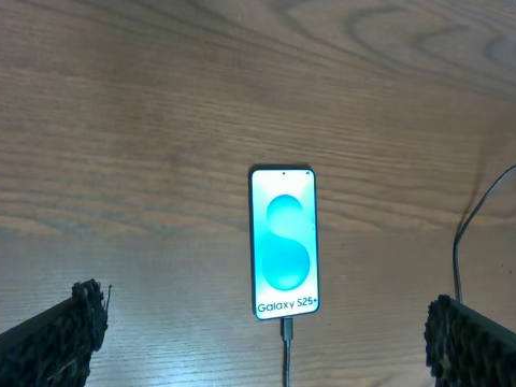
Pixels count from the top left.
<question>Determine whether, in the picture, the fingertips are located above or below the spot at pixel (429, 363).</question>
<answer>Above</answer>
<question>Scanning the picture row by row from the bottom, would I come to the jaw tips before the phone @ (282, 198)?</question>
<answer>Yes</answer>
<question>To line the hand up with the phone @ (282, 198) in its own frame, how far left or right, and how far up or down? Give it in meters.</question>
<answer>0.018 meters to the right, then 0.096 meters down</answer>
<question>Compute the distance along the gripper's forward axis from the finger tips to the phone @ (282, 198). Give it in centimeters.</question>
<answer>Roughly 26.1 centimeters</answer>
